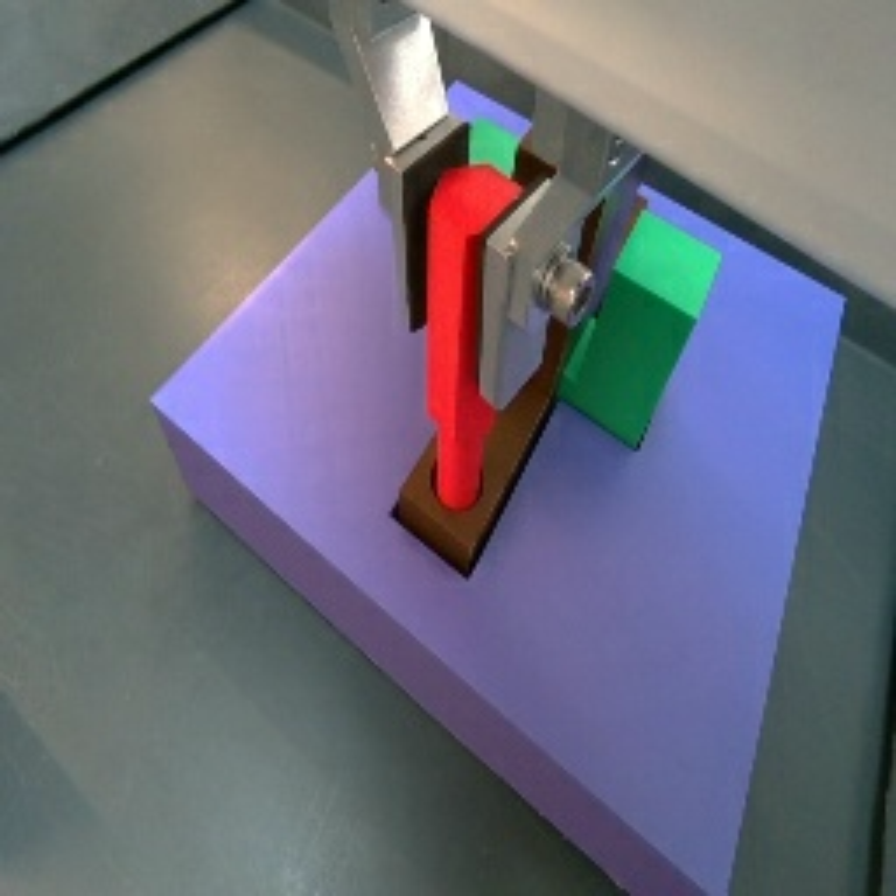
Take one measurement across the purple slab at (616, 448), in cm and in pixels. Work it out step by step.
Actual span ~ 24.0 cm
Endpoints: (404, 684), (782, 266)
Span in pixels = sqrt((782 - 404)**2 + (684 - 266)**2) = 564 px
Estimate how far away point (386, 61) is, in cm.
12.1
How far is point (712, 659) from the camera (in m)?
0.183
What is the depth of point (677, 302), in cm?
17.7
